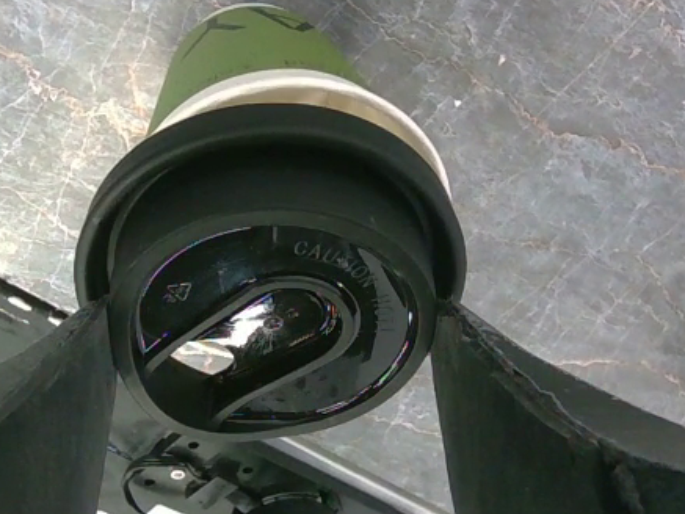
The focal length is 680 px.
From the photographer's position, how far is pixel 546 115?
301mm

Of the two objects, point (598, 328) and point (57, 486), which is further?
point (598, 328)

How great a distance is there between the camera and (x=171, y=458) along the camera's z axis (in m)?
0.379

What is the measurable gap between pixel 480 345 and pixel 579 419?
31 mm

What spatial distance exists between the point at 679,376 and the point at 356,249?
36.7cm

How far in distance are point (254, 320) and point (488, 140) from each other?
18.8 centimetres

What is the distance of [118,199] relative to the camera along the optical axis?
131 millimetres

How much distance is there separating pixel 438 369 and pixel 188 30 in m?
0.170

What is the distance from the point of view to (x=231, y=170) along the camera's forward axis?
0.127 m

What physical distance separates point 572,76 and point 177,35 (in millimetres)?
164

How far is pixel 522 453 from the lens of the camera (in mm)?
91

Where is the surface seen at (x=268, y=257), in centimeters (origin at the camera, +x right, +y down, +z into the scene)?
(-1.5, 0.0, 13.4)

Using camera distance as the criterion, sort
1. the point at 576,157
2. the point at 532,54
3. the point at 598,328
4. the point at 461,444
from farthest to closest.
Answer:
the point at 598,328
the point at 576,157
the point at 532,54
the point at 461,444

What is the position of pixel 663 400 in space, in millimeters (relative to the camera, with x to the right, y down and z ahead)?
(200, 89, 443)

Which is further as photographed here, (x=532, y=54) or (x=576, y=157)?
(x=576, y=157)

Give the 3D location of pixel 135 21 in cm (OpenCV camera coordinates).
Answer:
(-7.6, -8.7, 24.1)

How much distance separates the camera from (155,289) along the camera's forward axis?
13.4 centimetres

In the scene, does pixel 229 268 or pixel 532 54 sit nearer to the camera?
pixel 229 268

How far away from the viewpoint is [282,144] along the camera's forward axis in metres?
0.129

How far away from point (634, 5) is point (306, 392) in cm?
21.7

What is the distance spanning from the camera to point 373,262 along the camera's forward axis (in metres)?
0.136

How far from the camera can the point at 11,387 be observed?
0.090m

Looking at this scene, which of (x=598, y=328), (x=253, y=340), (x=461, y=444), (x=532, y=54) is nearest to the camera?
(x=461, y=444)
